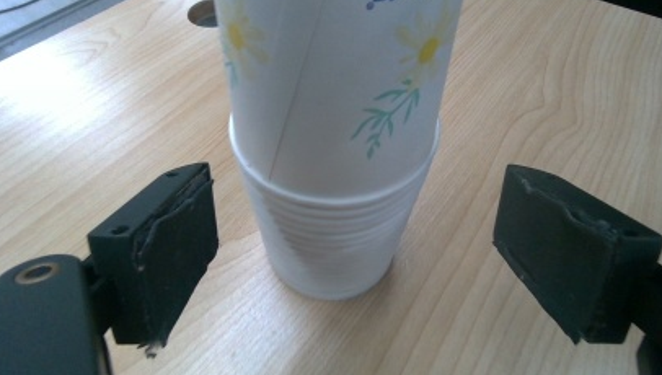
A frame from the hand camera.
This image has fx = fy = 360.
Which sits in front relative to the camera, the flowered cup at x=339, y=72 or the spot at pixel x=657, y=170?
flowered cup at x=339, y=72
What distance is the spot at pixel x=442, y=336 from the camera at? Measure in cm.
17.5
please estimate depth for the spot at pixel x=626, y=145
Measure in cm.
24.6
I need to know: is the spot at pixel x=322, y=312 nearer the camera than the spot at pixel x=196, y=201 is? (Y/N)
N
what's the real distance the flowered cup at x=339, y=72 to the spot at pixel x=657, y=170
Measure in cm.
27.1
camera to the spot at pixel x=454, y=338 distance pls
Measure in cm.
17.4
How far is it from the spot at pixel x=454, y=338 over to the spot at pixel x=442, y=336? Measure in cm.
0.6
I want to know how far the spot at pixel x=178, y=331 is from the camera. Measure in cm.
17.4
